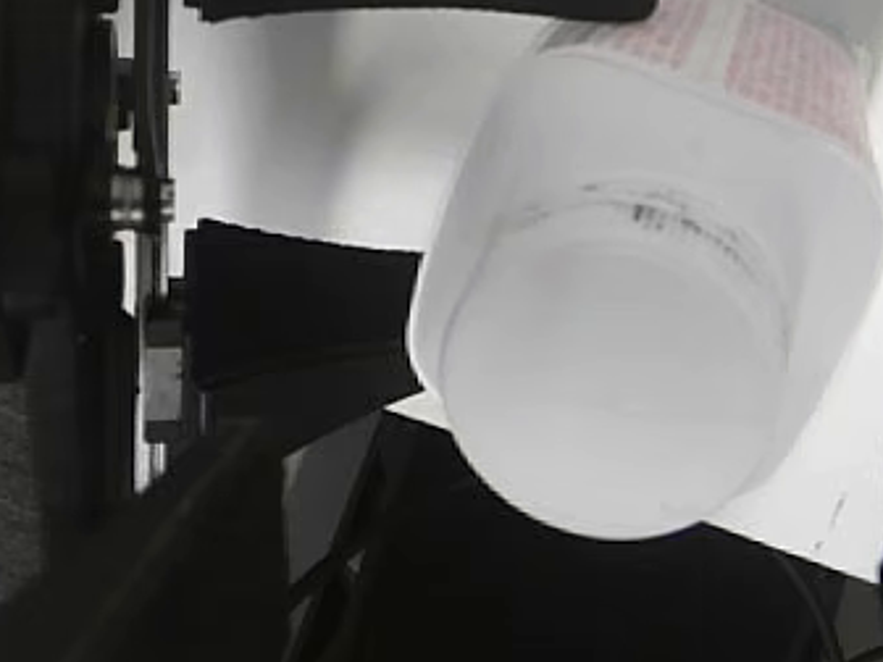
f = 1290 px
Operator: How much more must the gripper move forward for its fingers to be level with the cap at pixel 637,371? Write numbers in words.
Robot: Two centimetres.
